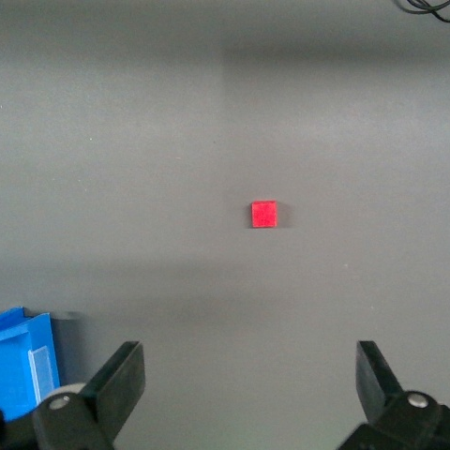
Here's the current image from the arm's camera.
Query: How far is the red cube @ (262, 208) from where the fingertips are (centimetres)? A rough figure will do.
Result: 41
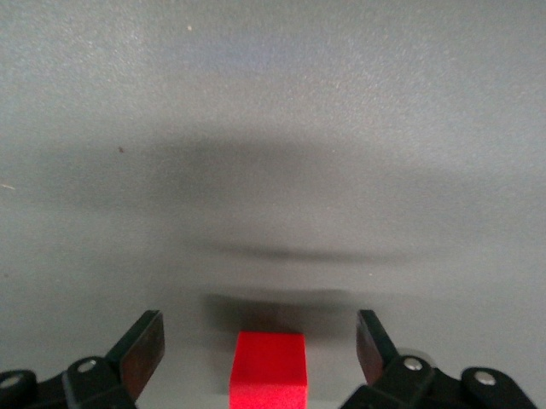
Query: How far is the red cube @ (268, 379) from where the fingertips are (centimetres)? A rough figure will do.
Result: 3
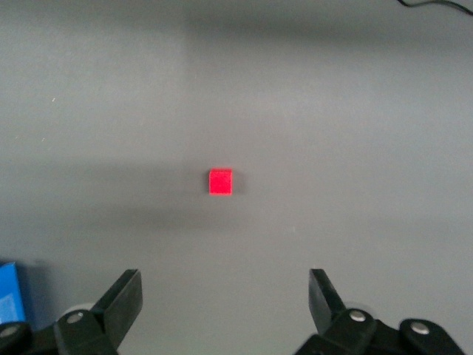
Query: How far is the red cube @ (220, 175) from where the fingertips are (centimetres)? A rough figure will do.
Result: 31
